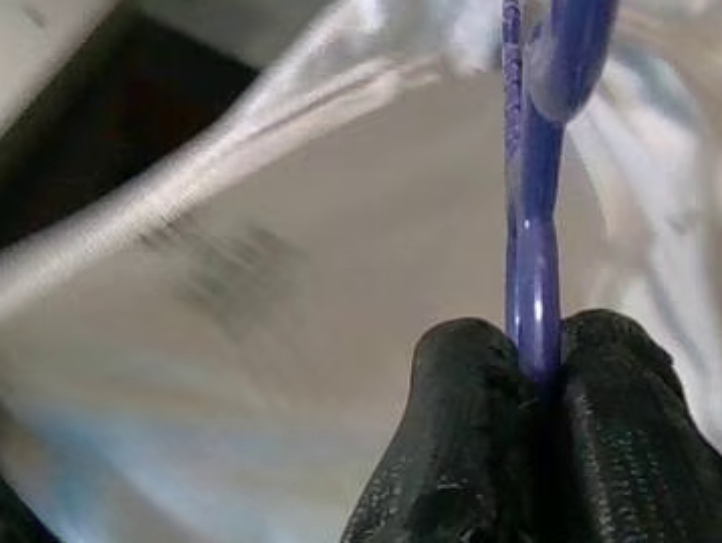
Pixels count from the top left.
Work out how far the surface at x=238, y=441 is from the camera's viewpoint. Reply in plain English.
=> 10.1 in.
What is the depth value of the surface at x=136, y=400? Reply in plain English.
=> The surface at x=136, y=400 sits about 9.7 in away.
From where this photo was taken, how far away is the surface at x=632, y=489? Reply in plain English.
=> The camera is 2.4 in from the surface at x=632, y=489.
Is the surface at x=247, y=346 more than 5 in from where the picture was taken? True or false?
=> true
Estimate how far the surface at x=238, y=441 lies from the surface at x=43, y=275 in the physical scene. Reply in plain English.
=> It comes to 2.9 in.
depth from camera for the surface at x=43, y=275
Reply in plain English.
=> Close to 9.2 in.
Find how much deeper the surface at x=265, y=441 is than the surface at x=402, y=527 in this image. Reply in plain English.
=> The surface at x=265, y=441 sits 7.8 in further back.
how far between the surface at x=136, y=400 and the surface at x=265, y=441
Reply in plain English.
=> That's roughly 1.6 in.
